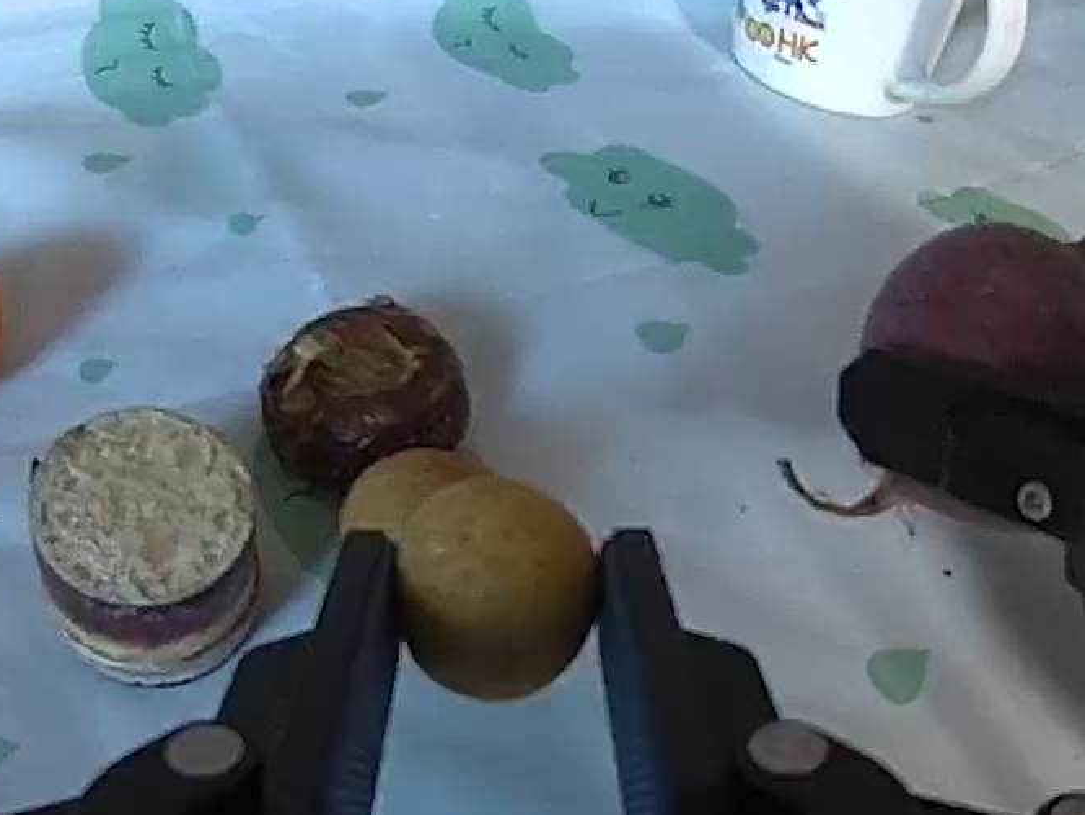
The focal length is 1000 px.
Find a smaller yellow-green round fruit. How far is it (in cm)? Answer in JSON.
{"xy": [492, 559], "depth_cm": 10.8}
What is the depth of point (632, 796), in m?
0.086
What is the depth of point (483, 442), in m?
0.196
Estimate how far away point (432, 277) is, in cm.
23.3
